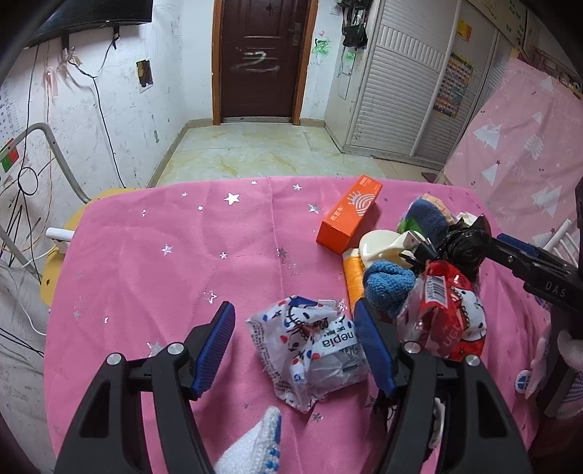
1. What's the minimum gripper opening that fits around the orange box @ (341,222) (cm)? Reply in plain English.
The orange box @ (341,222) has a width of 2.3 centimetres.
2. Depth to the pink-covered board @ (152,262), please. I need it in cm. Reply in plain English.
The distance between the lens and the pink-covered board @ (152,262) is 14.6 centimetres.
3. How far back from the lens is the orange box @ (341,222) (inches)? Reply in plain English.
The camera is separated from the orange box @ (341,222) by 6.4 inches.
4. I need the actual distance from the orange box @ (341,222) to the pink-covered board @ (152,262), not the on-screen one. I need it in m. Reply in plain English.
The orange box @ (341,222) and the pink-covered board @ (152,262) are 0.146 metres apart.
